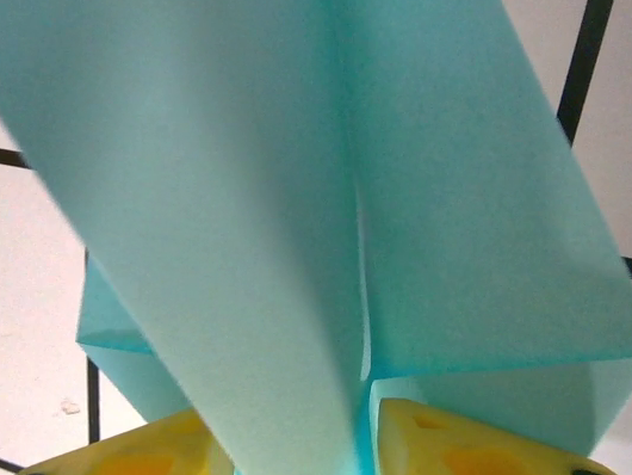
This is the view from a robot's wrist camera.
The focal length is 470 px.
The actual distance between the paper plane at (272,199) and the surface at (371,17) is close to 3.8cm.
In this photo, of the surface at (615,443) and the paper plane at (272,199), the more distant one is the surface at (615,443).
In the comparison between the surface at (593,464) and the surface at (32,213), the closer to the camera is the surface at (593,464).
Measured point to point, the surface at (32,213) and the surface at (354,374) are 9.2cm apart.
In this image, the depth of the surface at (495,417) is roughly 8.5cm.
